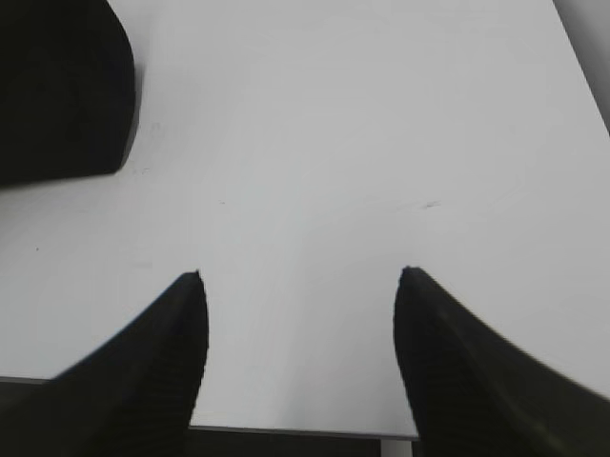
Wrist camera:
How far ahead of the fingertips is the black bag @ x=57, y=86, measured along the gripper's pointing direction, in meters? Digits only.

0.26

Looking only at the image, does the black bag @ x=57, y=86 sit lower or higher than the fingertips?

higher

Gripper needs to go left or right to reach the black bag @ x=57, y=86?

left

